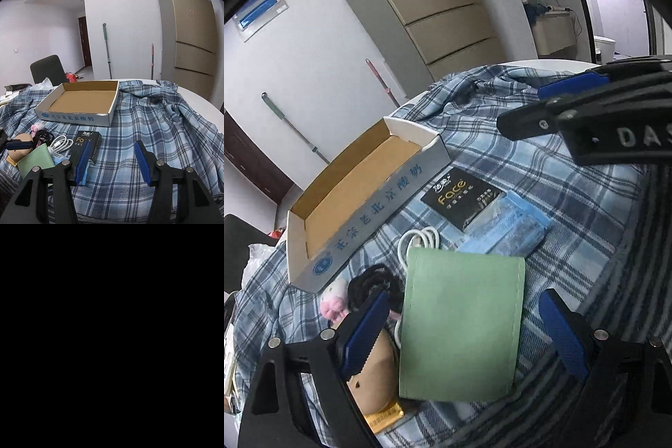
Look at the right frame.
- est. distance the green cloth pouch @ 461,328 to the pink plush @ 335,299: 13.0 cm
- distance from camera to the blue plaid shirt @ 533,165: 18.1 cm
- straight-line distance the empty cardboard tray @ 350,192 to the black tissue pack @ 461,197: 19.7 cm
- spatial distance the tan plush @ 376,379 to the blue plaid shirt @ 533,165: 21.4 cm
